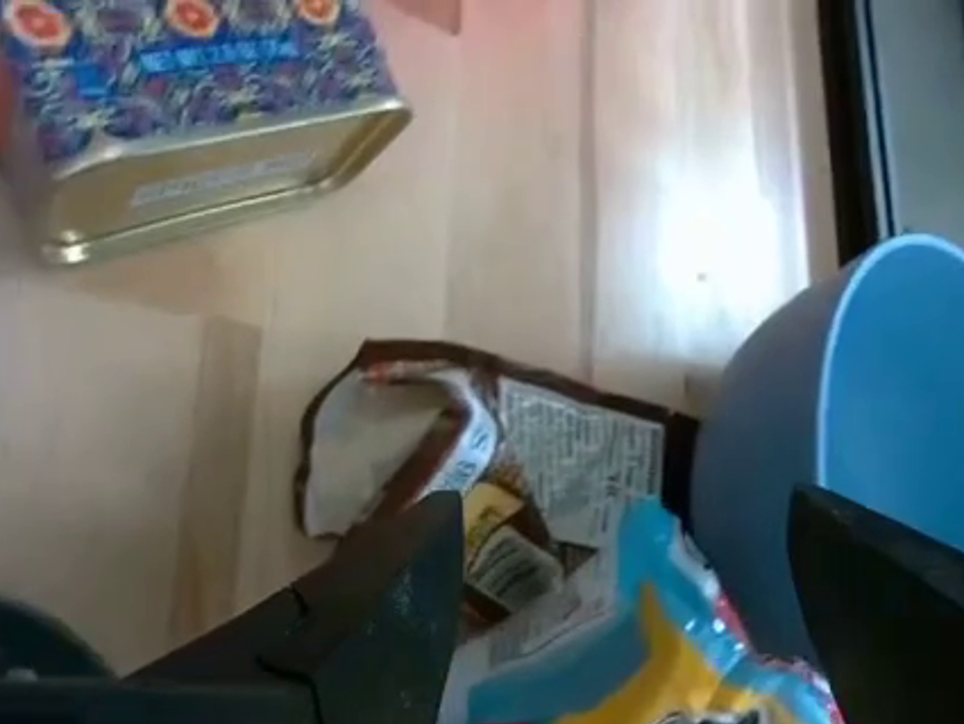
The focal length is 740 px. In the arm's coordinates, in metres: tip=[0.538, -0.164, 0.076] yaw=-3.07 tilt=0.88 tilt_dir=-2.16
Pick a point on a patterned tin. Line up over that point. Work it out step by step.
Patterned tin: at (175, 114)
Going straight down, the gripper lands at: (635, 531)
Offset right in the picture ≈ -0.066 m
Offset up in the picture ≈ 0.063 m
Picture right, in the arm's axes = (cos(yaw), sin(yaw)) = (cos(-3.07), sin(-3.07)) = (-0.997, -0.072)
Picture up, in the arm's axes = (-sin(yaw), cos(yaw)) = (0.072, -0.997)
Move = offset right * picture right + offset up * picture up = -0.066 * (-0.997, -0.072) + 0.063 * (0.072, -0.997) = (0.070, -0.058) m
Target = tip + move = (0.538, -0.164) + (0.070, -0.058) = (0.608, -0.222) m
Distance to move = sqrt(0.070^2 + (-0.058)^2) = 0.091 m
Lined up to begin with (within 0.02 m)? 0.091 >= 0.02, so no
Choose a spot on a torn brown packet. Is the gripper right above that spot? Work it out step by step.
Torn brown packet: at (436, 418)
Going straight down, the gripper lands at: (635, 531)
Offset right in the picture ≈ -0.013 m
Offset up in the picture ≈ 0.025 m
Picture right, in the arm's axes = (cos(yaw), sin(yaw)) = (cos(-3.07), sin(-3.07)) = (-0.997, -0.072)
Picture up, in the arm's axes = (-sin(yaw), cos(yaw)) = (0.072, -0.997)
Move = offset right * picture right + offset up * picture up = -0.013 * (-0.997, -0.072) + 0.025 * (0.072, -0.997) = (0.015, -0.024) m
Target = tip + move = (0.538, -0.164) + (0.015, -0.024) = (0.553, -0.188) m
Distance to move = sqrt(0.015^2 + (-0.024)^2) = 0.028 m
Lined up (within 0.02 m)? 0.028 >= 0.02, so no
